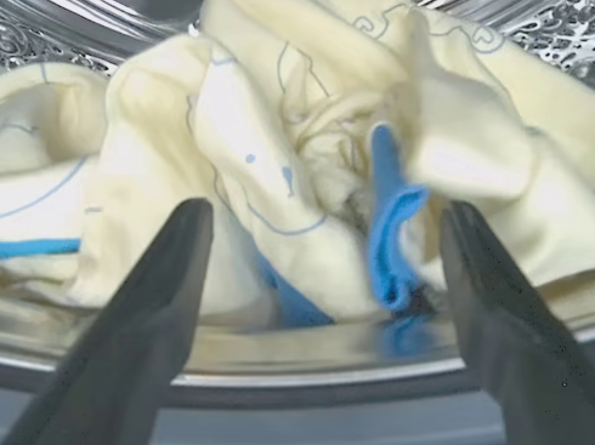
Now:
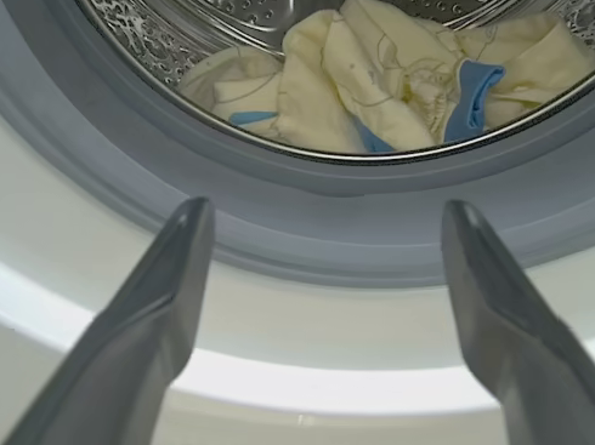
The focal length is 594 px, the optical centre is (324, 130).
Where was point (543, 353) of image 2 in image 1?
on the gripper
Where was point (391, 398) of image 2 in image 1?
out of view
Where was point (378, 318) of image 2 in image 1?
out of view
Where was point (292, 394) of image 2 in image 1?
out of view
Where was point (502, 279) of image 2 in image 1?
on the gripper
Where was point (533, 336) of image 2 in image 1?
on the gripper
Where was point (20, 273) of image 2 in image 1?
out of view
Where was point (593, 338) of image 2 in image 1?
out of view
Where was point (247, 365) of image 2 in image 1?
out of view
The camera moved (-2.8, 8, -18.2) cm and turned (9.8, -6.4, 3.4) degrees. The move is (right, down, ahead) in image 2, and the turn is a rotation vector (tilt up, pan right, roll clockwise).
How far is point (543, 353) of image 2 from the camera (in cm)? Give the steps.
Match in image 1: it moves with the camera, so can't triangulate
Depth: about 7.0 cm
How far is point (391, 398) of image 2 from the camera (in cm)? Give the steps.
Match in image 1: out of view, so can't triangulate
Depth: about 31.7 cm
